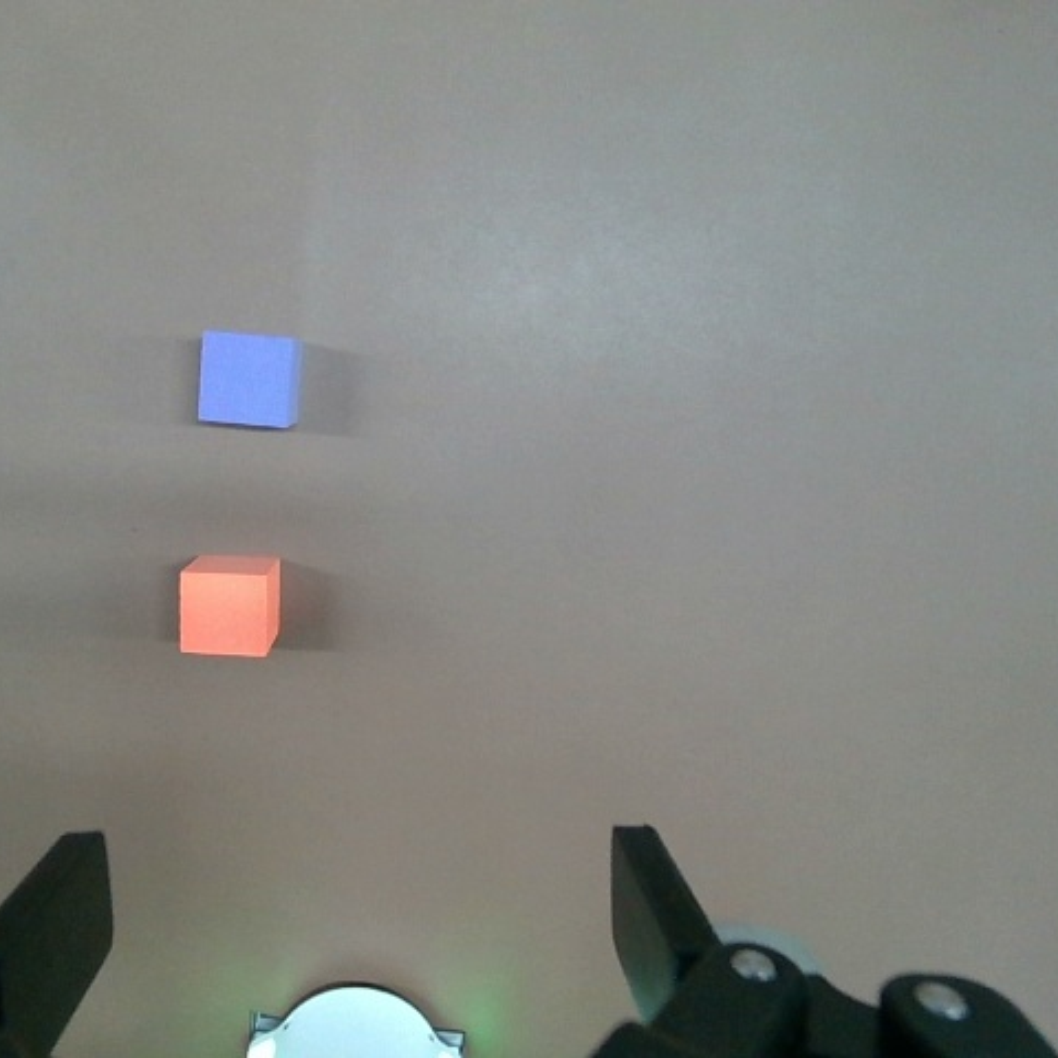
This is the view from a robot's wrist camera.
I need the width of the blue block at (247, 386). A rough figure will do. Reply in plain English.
7 cm, roughly.
